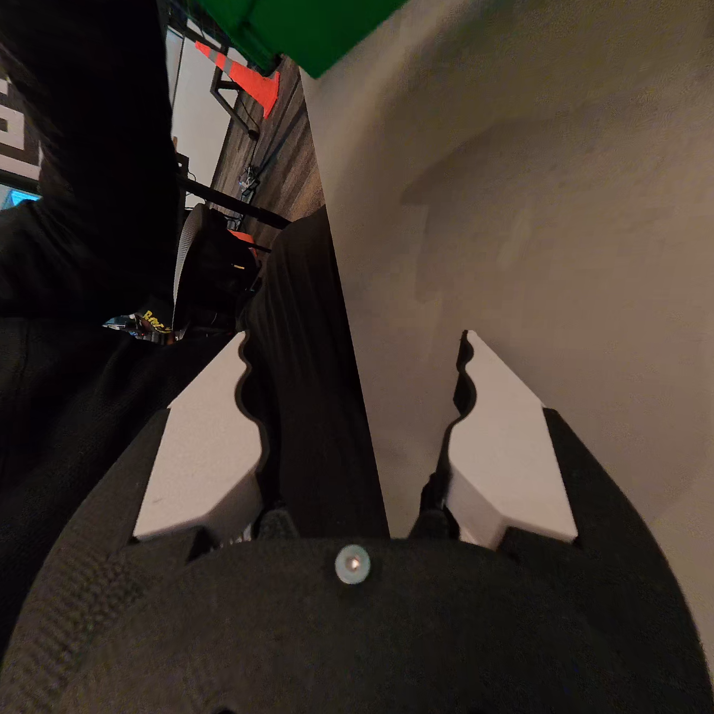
Query: 6 inches — is pixel (698, 340) closer than that to the camera? Reply YES or NO.
Result: YES
Query: Checking: how far is pixel (478, 145) from my camera right now?
Result: around 6.7 inches
Query: What's the distance from my viewpoint to pixel (22, 402)?
Result: around 10.0 inches
Query: What depth would a depth sensor at the camera report for pixel (59, 28)?
Result: around 7.2 inches
Query: Distance of pixel (192, 15) from the lens?
Result: around 59.6 inches
Query: Give me the depth of pixel (644, 274).
Result: around 4.2 inches
Query: I want to know how far pixel (75, 543) is from the camera.
Result: around 2.2 inches
